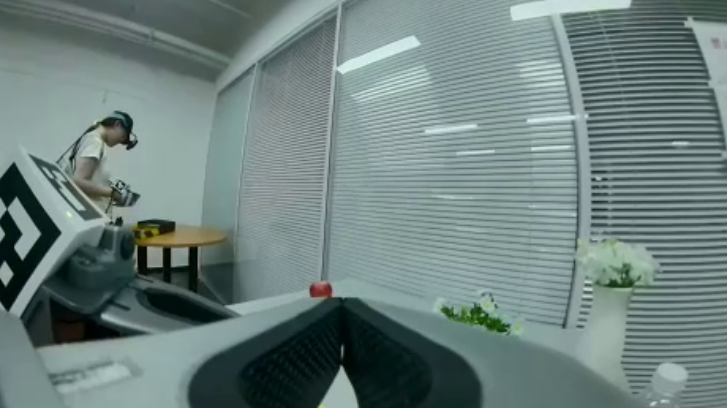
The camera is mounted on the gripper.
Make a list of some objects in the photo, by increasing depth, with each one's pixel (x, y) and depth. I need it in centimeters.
- green potted plant: [484, 312], 40.1 cm
- red object: [318, 288], 77.9 cm
- yellow black box: [146, 228], 144.4 cm
- round wooden table: [185, 236], 169.3 cm

